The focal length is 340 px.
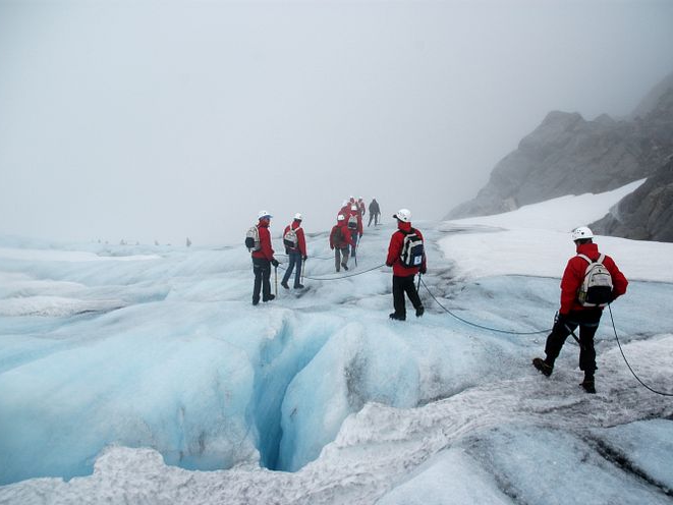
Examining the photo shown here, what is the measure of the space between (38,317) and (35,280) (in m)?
9.26

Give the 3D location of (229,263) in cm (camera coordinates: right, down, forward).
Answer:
(-514, 52, 1699)

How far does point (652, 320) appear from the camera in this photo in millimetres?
7765

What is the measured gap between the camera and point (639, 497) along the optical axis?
3223 millimetres

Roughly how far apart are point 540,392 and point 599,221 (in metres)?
28.4

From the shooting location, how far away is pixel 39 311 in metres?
10.7

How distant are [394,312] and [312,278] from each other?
494 cm

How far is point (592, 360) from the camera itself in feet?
17.2

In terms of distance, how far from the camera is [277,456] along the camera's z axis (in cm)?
603

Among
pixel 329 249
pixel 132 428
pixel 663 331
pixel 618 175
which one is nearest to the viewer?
pixel 132 428

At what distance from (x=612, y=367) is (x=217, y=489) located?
22.2ft

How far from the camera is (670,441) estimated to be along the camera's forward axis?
394cm

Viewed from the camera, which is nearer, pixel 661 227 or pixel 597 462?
pixel 597 462

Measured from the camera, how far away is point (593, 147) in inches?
1862

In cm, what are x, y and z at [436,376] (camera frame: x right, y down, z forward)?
(176, 217, 595)

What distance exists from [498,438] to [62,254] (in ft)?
89.1

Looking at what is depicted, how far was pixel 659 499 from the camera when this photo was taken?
3.18 metres

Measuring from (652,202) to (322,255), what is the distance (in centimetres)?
1962

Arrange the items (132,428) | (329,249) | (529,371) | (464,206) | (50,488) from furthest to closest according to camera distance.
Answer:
1. (464,206)
2. (329,249)
3. (529,371)
4. (132,428)
5. (50,488)

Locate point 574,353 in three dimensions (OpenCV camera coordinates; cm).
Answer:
(474, 201, 661)

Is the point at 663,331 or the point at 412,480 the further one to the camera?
the point at 663,331

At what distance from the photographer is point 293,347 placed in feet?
23.8

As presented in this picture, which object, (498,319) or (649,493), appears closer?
(649,493)
